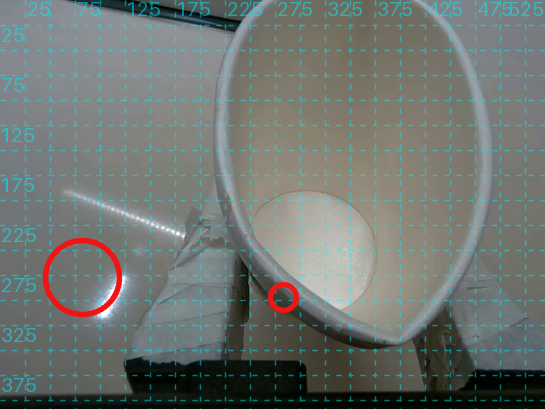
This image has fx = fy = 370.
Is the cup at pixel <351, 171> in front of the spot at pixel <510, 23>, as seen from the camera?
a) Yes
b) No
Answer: a
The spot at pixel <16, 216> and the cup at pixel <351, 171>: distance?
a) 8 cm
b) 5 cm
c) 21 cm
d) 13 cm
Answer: c
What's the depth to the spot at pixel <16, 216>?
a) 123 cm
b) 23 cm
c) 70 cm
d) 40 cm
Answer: b
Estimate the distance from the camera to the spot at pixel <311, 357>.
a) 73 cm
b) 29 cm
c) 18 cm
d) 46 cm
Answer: c
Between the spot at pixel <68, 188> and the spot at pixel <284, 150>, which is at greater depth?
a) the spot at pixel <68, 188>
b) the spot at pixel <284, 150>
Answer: a
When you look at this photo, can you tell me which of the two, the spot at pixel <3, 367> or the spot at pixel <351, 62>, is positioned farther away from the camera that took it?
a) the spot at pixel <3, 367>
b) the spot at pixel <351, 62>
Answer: a
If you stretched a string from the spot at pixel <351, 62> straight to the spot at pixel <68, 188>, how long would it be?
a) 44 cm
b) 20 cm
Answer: b
